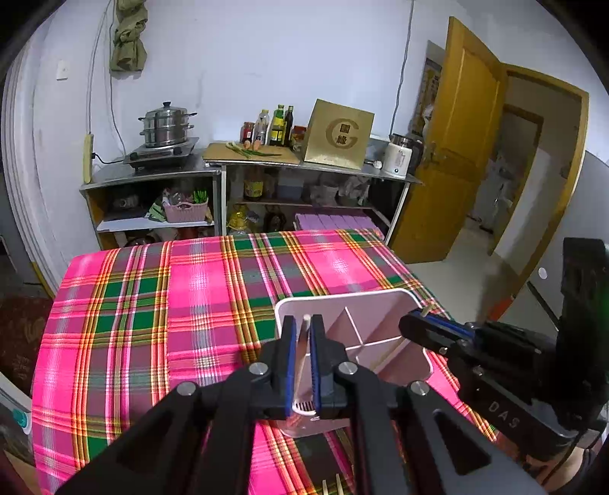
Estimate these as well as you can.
In camera coordinates, the spot at pixel (351,94) has a depth of 1198 mm.
In camera coordinates, the pink divided plastic holder @ (385,305) has a depth of 242 mm.
In camera coordinates, the spot at pixel (475,192) has a depth of 1533 mm.
In camera coordinates, the spot at pixel (412,89) has a depth of 1207 mm.
